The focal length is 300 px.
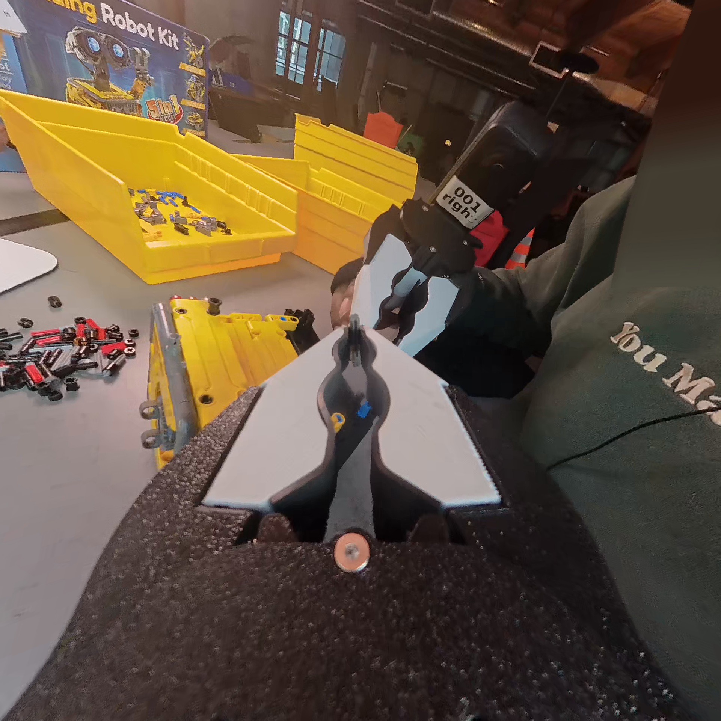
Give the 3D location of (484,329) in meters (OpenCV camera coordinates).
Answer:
(0.161, -0.040, 0.392)

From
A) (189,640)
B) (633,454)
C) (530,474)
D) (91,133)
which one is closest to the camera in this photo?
(189,640)

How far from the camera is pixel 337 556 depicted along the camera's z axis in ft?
0.17

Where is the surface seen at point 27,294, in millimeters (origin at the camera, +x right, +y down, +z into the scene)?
(-293, -58, 266)

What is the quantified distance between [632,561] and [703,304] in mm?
147

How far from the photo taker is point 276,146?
91.7 cm

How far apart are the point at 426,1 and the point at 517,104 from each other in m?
6.22

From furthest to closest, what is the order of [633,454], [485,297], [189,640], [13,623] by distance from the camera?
1. [485,297]
2. [633,454]
3. [13,623]
4. [189,640]

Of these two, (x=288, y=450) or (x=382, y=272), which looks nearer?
(x=288, y=450)

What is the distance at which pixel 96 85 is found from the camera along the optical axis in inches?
17.02

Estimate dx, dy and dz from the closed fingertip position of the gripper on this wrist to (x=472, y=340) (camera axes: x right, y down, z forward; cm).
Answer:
(15.7, -1.4, 26.9)

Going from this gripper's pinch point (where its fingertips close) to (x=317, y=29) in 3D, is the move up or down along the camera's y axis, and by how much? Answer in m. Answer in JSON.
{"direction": "up", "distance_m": 4.466}

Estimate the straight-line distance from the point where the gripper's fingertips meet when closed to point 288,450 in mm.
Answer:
88

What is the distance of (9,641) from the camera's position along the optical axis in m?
0.12

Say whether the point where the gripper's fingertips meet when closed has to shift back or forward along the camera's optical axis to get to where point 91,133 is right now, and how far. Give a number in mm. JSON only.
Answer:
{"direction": "forward", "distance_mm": 263}

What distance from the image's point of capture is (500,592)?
0.05 meters

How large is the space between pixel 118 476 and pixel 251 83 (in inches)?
165.34

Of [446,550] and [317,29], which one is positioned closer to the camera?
[446,550]

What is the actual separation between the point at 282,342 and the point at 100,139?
19.45 inches

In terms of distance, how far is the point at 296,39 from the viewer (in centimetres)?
408.6

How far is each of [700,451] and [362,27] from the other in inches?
242.19

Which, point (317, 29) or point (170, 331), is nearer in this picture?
point (170, 331)

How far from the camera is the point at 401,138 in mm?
4068

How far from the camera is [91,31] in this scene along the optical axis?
40.2 cm

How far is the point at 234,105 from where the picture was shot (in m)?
0.83

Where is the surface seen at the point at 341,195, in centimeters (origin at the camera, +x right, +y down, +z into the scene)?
(-3.9, -33.4, 61.1)

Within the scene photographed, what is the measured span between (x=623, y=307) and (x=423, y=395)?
0.696 feet
